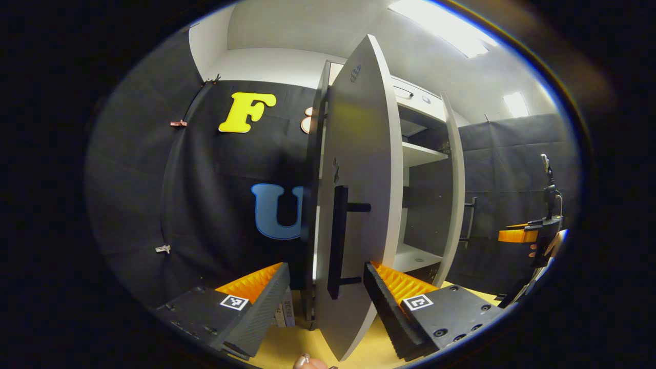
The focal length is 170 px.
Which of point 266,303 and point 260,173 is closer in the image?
point 266,303

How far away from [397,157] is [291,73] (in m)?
1.141

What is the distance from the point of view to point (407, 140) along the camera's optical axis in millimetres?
775

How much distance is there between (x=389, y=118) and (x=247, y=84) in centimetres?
99.8

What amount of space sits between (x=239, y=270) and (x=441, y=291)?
3.060 ft

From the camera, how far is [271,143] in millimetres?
780

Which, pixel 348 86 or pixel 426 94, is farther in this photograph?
pixel 426 94

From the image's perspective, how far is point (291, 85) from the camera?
830 millimetres

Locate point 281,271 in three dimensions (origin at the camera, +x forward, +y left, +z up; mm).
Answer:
(117, 38, -80)

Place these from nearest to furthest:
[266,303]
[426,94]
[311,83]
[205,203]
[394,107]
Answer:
[266,303] < [394,107] < [426,94] < [205,203] < [311,83]

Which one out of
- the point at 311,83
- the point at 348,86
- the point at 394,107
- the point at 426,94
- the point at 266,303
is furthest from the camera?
the point at 311,83

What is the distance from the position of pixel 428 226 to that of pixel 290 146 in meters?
0.801

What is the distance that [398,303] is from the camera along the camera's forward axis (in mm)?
67

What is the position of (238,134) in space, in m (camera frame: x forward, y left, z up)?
(0.706, 0.450, 0.307)

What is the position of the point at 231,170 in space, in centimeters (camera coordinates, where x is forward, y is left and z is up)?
(69.5, 46.1, 9.0)

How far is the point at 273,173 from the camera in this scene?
78.3cm

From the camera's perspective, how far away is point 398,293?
7.8 centimetres

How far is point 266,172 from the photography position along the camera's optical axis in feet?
2.524

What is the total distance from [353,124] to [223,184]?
0.707 m

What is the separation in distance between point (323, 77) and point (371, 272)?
0.578 metres

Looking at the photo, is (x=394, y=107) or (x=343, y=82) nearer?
(x=394, y=107)

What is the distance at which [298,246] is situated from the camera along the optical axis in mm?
821

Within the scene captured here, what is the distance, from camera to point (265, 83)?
759 millimetres
